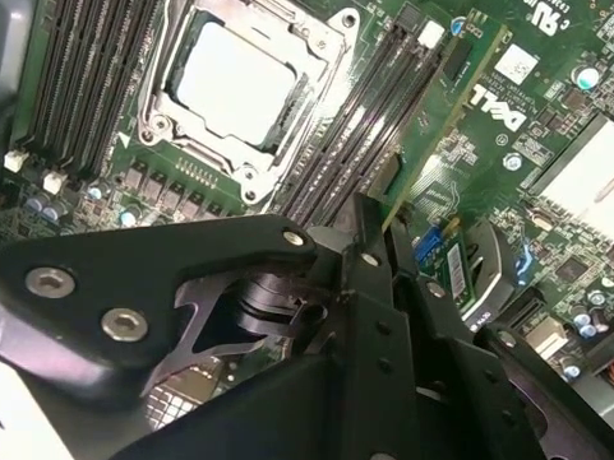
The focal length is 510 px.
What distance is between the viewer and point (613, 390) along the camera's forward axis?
247mm

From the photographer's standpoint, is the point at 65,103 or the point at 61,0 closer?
the point at 61,0

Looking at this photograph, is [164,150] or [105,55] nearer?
[105,55]

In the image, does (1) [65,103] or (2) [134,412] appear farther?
(1) [65,103]

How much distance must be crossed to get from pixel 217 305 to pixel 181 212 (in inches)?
6.52

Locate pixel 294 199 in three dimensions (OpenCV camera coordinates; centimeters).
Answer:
(-0.6, -1.5, 24.9)

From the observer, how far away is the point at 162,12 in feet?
0.71

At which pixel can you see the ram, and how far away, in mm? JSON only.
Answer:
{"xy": [439, 119], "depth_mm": 156}

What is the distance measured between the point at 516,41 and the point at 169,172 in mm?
168

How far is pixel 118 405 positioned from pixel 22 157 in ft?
0.72

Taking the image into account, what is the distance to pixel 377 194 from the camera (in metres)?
0.17

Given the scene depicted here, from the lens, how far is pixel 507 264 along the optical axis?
183 mm

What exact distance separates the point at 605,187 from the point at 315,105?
129 mm

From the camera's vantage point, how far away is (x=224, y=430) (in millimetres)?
66

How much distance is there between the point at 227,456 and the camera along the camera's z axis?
0.206 feet

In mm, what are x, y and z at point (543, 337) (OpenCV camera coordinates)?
(121, 55, 250)

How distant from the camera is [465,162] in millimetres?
226

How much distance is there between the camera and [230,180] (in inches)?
9.91
